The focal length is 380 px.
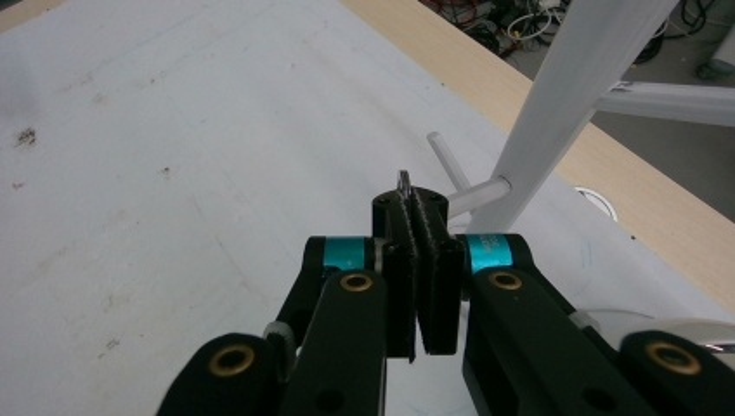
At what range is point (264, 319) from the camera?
27.0 cm

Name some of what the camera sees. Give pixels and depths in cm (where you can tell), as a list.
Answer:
- thin metal ring (403, 182)
- peg (479, 196): 14.5 cm

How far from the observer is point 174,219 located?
0.310 m

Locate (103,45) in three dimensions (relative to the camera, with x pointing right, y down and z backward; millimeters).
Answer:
(-289, -177, -409)

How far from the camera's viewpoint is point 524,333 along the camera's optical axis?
0.189 ft

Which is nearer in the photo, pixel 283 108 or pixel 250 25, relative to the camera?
pixel 283 108

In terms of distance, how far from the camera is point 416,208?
10.1 cm

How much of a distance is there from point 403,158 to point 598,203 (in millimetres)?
165

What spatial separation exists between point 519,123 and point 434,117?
21.6 cm

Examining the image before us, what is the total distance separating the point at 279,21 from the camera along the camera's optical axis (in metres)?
0.404

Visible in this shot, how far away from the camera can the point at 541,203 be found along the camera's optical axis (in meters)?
0.292

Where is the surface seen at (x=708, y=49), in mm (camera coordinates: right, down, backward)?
(1160, -537, -1276)

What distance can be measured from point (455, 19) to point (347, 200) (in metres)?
1.324

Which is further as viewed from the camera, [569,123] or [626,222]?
[626,222]

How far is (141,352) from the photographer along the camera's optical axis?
0.872ft

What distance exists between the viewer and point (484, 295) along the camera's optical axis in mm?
68

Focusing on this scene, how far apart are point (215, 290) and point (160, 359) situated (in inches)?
2.29

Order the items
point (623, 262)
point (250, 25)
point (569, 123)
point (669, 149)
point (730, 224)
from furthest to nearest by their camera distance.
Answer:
1. point (669, 149)
2. point (250, 25)
3. point (730, 224)
4. point (623, 262)
5. point (569, 123)
